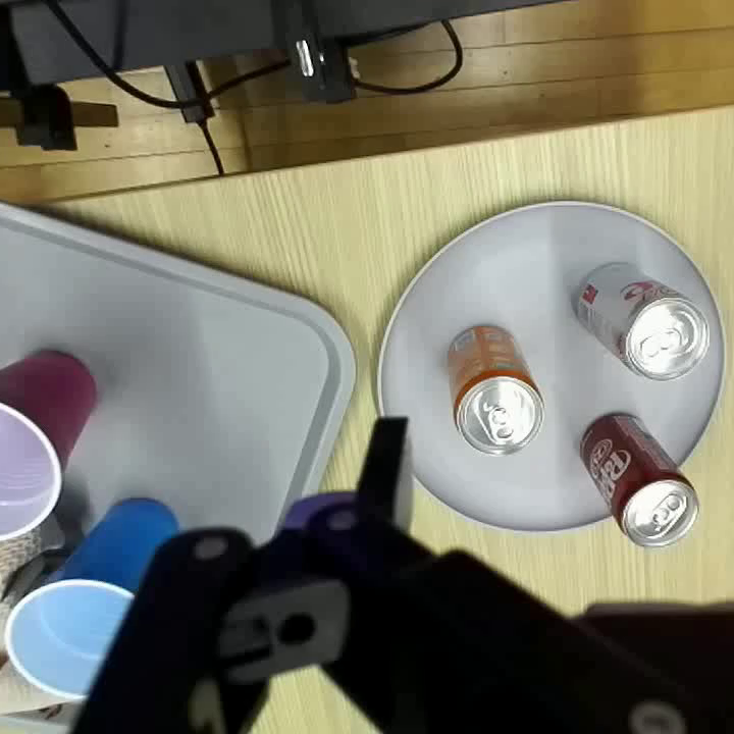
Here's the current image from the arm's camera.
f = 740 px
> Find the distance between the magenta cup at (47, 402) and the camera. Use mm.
443mm
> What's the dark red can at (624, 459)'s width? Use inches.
2in
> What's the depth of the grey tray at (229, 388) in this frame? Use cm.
54cm
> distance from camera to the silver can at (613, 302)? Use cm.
49cm
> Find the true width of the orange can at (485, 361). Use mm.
52mm
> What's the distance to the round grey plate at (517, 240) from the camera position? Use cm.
53cm
